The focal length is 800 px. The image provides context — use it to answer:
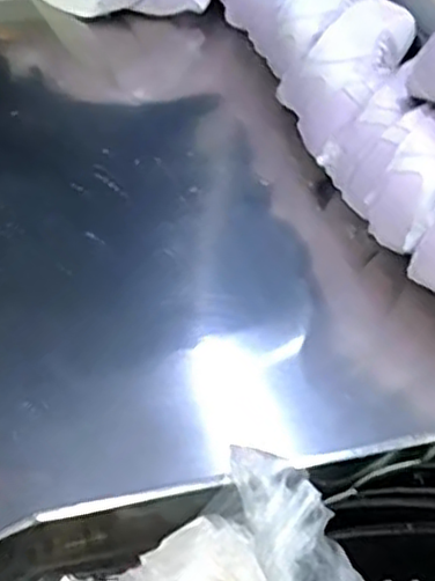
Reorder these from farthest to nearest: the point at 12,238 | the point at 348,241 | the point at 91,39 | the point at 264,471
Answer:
the point at 91,39 → the point at 348,241 → the point at 12,238 → the point at 264,471

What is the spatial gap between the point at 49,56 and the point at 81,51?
362 mm

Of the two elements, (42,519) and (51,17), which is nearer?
(42,519)

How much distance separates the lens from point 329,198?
1051 millimetres

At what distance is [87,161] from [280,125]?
29.8cm

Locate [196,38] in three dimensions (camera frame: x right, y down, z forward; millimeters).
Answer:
(-38, -422, 1400)

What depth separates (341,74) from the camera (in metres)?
1.000

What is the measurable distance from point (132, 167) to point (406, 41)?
0.405 meters

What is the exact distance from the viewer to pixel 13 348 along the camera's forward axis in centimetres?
76.2

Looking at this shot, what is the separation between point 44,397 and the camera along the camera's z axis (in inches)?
28.50

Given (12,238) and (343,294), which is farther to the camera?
(343,294)

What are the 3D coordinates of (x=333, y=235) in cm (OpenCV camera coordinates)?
(14.4, -6.7, 102.2)

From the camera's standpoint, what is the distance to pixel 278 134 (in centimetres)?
116.3

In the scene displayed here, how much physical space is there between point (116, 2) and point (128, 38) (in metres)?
0.097

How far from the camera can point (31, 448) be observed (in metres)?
0.675

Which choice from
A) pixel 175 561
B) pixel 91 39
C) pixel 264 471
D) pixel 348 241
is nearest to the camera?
pixel 175 561

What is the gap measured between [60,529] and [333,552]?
215 mm

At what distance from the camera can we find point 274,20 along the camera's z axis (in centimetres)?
111.8

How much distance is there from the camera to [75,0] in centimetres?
131.2

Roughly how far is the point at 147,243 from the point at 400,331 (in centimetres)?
30.0

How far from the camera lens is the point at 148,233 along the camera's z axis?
3.016ft

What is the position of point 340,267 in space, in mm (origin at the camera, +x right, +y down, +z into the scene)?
(151, -27, 1012)
